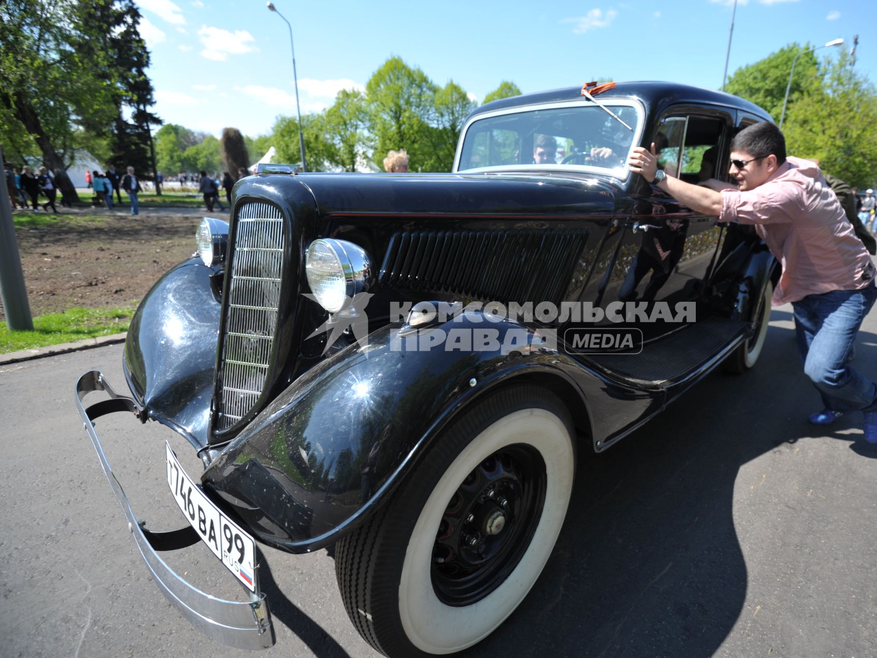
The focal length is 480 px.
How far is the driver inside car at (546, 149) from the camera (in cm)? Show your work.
Opposite edges: (545, 134), (545, 164)
Physical size: about 18.1 cm
Apparent size = 164 - 134 = 30 px
Depth = focal length * physical size / apparent size = 480 * 18.1 / 30 = 289.6 cm
